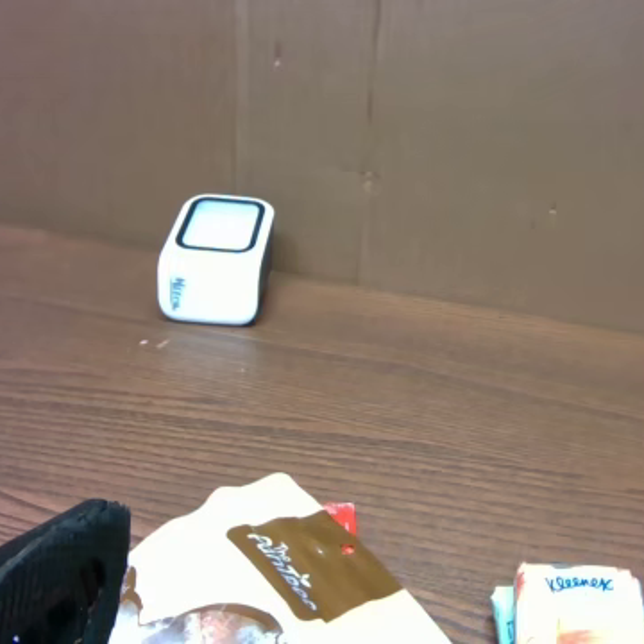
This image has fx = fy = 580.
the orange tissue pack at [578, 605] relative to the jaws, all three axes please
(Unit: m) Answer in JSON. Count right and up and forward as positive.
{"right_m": 0.068, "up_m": -0.131, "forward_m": 0.093}
